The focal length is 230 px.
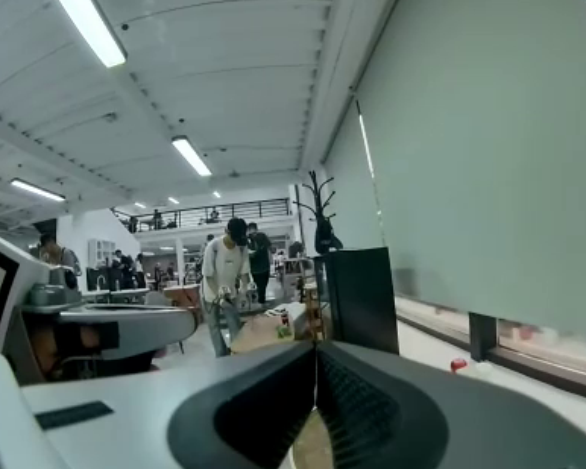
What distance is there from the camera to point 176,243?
199.08 inches

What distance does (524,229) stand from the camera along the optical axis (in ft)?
1.879

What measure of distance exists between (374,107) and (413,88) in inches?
22.16

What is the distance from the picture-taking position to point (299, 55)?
6.061ft

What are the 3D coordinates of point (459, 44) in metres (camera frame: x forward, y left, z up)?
(0.677, -0.714, 0.864)

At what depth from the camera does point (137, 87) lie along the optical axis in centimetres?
188.5

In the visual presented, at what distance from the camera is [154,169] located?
372.9 centimetres

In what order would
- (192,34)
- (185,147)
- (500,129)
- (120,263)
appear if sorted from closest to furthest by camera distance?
(500,129) → (192,34) → (185,147) → (120,263)

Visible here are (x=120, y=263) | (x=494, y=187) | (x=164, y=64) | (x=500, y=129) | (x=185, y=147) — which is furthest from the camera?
(x=120, y=263)

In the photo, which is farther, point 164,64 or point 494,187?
point 164,64

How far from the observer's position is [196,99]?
2.284m

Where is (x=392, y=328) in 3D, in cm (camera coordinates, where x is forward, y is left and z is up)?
(125.5, -59.6, -58.3)

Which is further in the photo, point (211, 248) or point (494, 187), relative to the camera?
point (211, 248)

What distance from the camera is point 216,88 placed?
2165 millimetres

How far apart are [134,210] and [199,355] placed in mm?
4718

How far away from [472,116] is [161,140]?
352.8 centimetres

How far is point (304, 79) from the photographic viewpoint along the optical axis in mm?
2183

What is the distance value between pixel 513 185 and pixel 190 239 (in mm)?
5539

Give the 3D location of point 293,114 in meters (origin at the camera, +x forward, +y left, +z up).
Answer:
(2.802, 0.018, 1.571)

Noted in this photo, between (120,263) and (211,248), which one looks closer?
(211,248)

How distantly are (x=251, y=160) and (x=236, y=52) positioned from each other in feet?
7.479

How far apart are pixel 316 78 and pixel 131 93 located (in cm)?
188.8

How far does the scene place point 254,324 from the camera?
2.150 metres
